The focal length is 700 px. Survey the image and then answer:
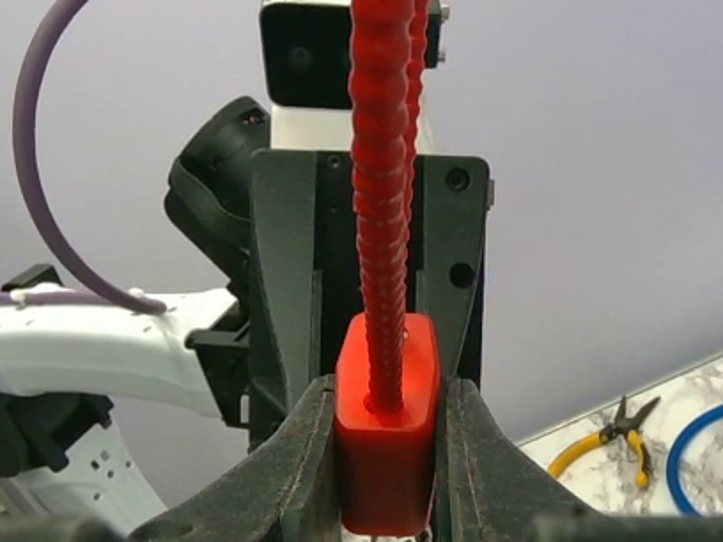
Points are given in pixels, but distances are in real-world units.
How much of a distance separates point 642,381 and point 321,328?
0.776 metres

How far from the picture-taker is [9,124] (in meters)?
0.734

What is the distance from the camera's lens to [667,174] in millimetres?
783

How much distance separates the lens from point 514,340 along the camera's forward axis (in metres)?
0.843

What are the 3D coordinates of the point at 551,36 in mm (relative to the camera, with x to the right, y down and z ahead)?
(203, -249, 731)

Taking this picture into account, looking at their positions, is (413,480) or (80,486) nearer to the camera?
(413,480)

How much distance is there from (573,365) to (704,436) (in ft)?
0.639

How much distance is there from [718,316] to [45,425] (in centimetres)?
75.9

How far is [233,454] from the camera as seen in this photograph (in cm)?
88.6

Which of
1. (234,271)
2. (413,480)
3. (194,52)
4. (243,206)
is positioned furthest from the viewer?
(194,52)

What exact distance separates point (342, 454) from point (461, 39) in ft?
2.220

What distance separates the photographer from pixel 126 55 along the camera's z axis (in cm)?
71.6

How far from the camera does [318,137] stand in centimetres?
25.1

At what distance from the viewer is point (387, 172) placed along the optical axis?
0.087 metres

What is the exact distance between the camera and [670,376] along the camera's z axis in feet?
2.676

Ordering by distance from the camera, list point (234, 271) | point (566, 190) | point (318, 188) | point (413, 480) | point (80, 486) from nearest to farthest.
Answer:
point (413, 480) < point (318, 188) < point (234, 271) < point (80, 486) < point (566, 190)

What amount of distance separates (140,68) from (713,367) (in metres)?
0.713

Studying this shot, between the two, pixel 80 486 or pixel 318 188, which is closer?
pixel 318 188

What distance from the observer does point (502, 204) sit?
2.583ft

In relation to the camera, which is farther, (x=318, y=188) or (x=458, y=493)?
(x=318, y=188)

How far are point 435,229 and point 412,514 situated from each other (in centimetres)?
10.6

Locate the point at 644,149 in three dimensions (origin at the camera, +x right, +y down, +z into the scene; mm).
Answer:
(324, -139, 773)

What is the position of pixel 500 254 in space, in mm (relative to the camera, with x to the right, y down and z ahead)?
(164, -20, 806)
